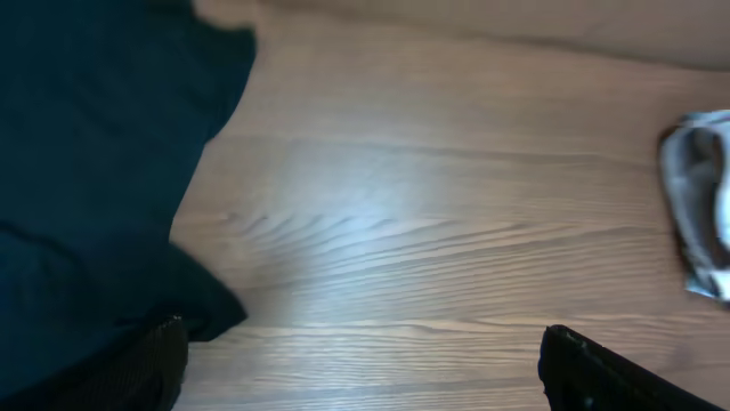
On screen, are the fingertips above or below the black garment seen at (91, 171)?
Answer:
Below
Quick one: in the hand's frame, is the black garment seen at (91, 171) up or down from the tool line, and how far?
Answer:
Down 56 mm
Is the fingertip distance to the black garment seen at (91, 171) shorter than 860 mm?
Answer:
Yes
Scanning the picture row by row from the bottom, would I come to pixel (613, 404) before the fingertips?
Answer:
Yes
